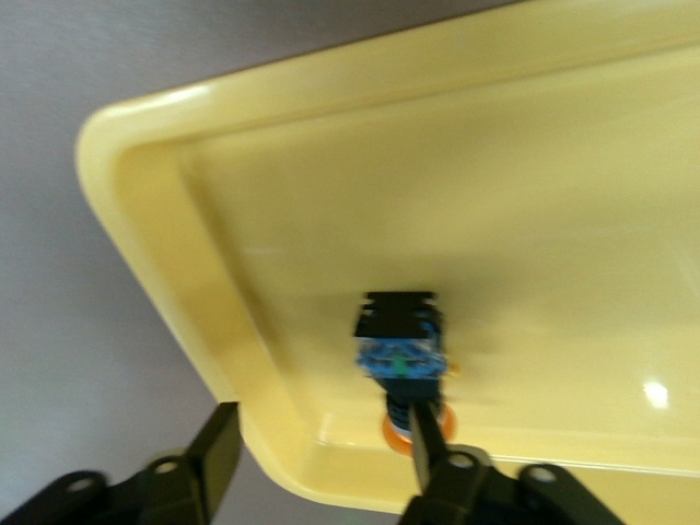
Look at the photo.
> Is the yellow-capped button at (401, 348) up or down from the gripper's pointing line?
up
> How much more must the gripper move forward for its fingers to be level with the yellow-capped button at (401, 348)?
13 millimetres
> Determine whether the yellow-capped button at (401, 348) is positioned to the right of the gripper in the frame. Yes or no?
yes
